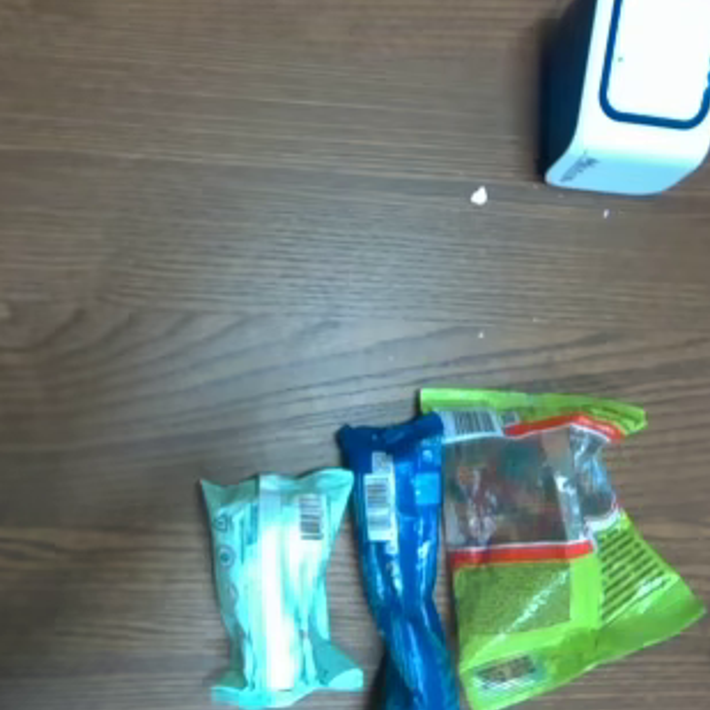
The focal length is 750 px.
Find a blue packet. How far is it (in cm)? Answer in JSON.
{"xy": [391, 456], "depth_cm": 42.5}
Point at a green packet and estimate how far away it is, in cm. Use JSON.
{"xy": [570, 596], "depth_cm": 41.9}
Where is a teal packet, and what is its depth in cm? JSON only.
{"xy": [274, 515], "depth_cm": 39.8}
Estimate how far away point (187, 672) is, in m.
0.415
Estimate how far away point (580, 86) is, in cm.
43.4
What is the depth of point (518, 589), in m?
0.420
